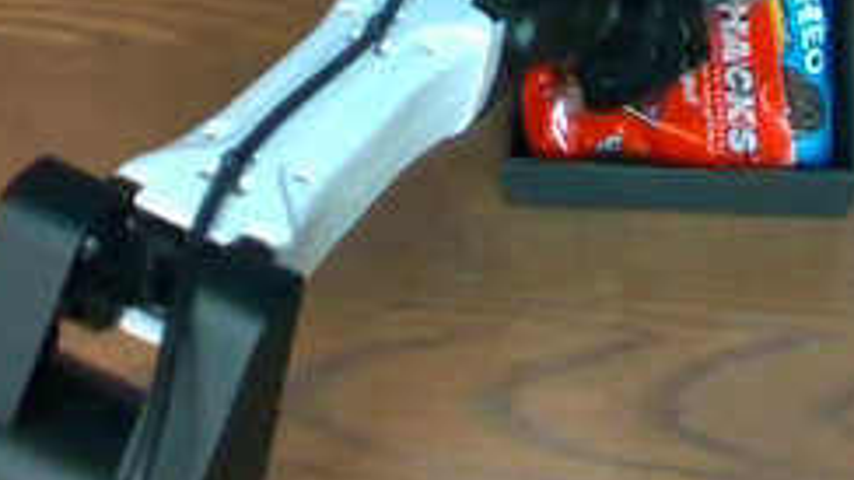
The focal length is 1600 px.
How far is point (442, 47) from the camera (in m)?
0.591
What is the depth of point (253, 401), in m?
0.476
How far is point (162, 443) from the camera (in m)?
0.465
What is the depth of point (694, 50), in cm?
78.2
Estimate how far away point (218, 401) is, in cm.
45.9
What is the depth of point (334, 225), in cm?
54.7
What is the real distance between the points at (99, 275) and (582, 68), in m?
0.352
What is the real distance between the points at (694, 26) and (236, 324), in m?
0.378
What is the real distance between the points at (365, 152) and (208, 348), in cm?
10.9
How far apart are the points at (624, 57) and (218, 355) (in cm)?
37.5
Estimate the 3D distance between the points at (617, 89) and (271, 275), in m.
0.352
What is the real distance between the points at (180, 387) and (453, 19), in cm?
19.4
